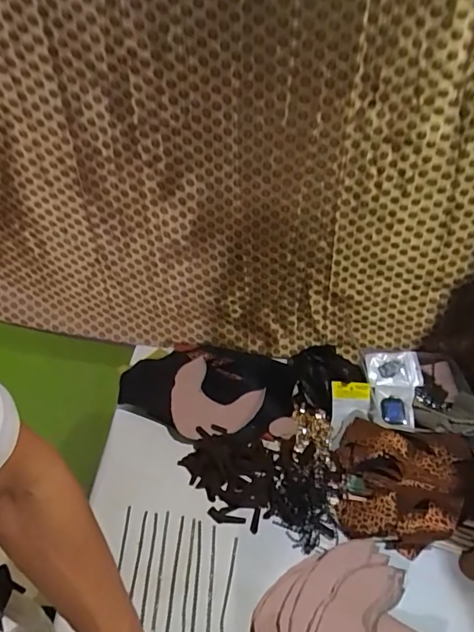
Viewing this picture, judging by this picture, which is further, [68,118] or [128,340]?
[128,340]

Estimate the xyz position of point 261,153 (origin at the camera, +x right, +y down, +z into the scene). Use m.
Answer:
(0.043, -0.286, 0.801)

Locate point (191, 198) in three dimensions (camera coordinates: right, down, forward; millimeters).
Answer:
(-86, -224, 871)

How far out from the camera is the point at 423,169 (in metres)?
0.78

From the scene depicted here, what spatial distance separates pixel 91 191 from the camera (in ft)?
2.86

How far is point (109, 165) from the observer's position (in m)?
0.84

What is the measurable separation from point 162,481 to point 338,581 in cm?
29.5

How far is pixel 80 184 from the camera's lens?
33.90 inches

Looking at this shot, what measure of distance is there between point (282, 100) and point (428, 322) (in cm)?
54.7

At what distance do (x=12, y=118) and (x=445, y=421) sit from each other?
0.91 metres

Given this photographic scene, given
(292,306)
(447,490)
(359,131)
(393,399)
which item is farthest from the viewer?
(292,306)

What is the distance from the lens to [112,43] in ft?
2.31

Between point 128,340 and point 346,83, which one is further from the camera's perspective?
point 128,340

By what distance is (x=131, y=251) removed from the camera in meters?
0.96

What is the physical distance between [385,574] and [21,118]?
90.6 centimetres

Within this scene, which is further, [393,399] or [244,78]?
[393,399]

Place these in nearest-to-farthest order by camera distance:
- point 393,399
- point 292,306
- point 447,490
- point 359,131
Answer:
point 447,490 → point 359,131 → point 393,399 → point 292,306

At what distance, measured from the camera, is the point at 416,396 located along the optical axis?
2.830ft

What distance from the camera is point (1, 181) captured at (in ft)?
2.87

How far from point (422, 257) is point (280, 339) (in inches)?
13.84

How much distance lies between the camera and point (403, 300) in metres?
0.95

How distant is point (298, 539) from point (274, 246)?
52.8 cm

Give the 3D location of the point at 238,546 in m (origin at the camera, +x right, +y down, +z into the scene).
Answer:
(0.002, 0.335, 0.663)
